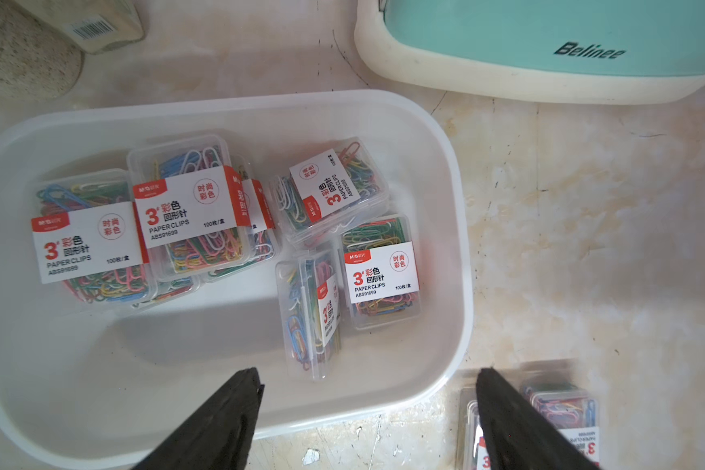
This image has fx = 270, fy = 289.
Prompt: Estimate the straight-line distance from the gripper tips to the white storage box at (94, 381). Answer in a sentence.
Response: Measured from the fingertips, the white storage box at (94, 381) is 17.8 cm away.

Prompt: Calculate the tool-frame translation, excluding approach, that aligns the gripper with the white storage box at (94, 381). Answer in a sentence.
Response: The in-plane displacement from the gripper axis to the white storage box at (94, 381) amounts to 16.1 cm to the left and 6.0 cm down.

